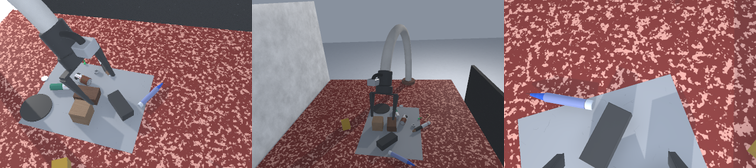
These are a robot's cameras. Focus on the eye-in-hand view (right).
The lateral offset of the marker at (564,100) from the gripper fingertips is 8.7 centimeters left.
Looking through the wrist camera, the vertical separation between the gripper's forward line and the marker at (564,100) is 2.3 centimeters up.
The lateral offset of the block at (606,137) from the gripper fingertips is 1.9 centimeters left.
